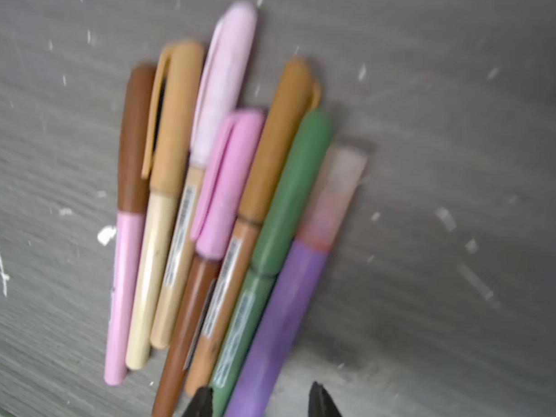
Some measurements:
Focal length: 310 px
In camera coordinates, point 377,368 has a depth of 127 mm.
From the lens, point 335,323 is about 129 mm away.
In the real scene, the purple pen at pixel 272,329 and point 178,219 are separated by 58 mm, point to point.
